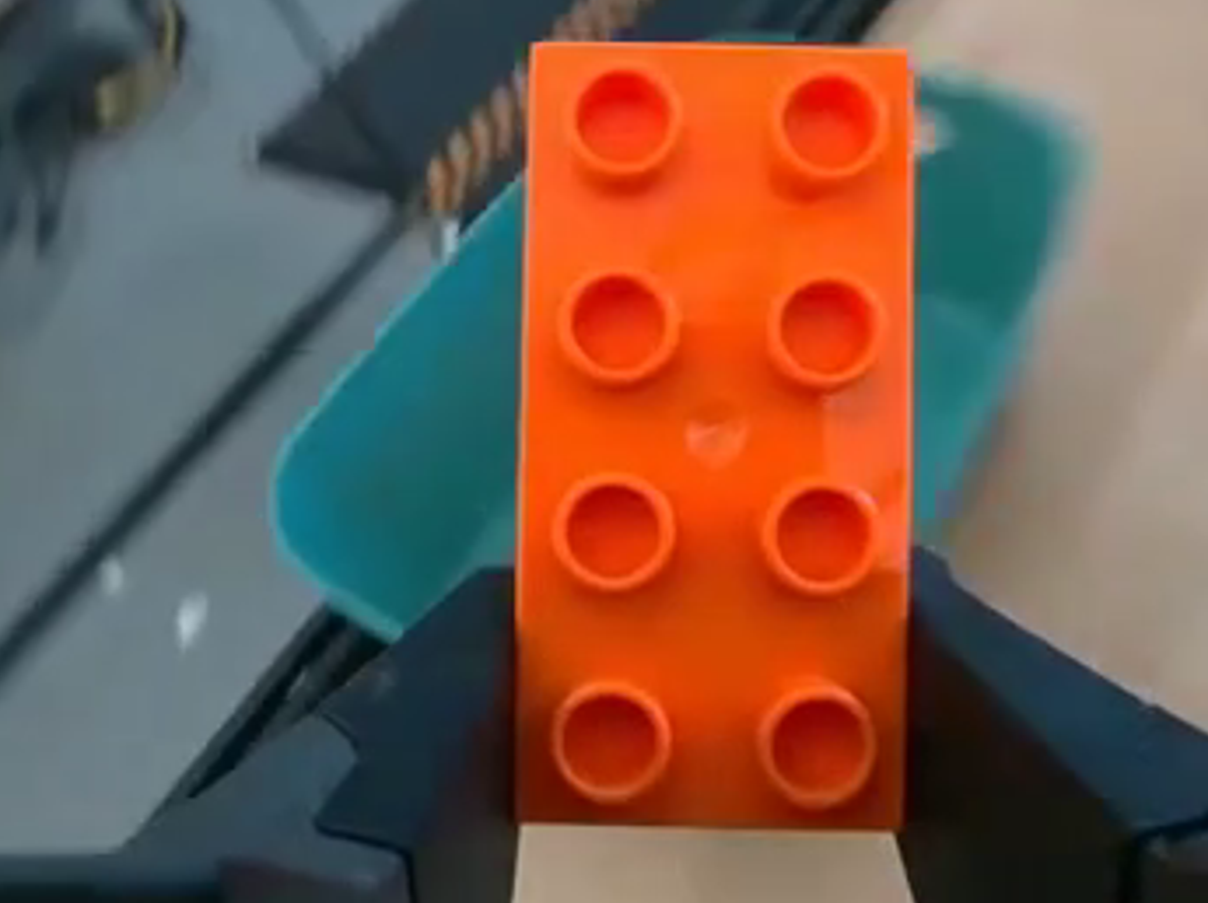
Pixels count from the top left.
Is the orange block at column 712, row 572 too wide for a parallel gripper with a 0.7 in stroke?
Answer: Yes.
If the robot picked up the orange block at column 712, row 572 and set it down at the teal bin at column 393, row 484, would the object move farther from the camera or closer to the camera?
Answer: Farther.
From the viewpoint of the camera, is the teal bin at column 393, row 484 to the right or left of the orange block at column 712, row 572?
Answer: Left.
